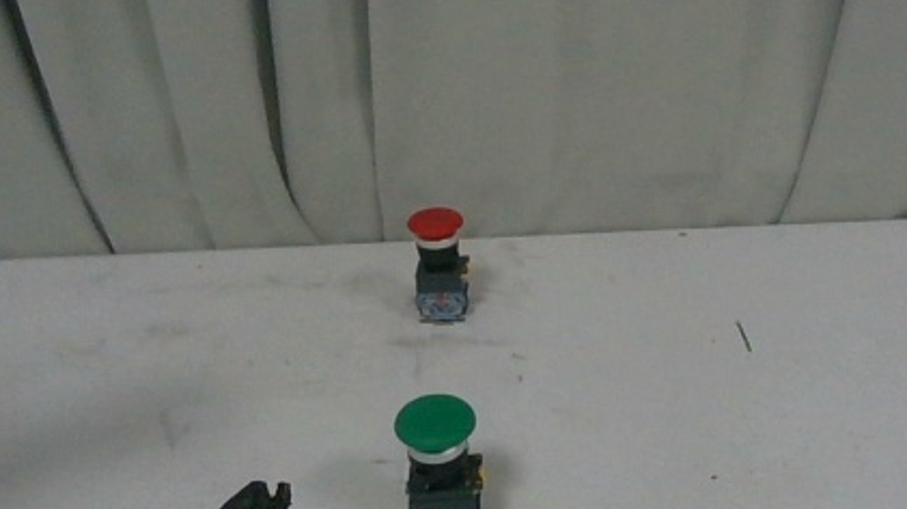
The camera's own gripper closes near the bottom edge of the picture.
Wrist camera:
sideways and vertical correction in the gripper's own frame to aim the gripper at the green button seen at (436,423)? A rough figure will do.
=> Left by 5 cm; down by 19 cm
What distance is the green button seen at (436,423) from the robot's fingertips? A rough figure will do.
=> Around 32 cm
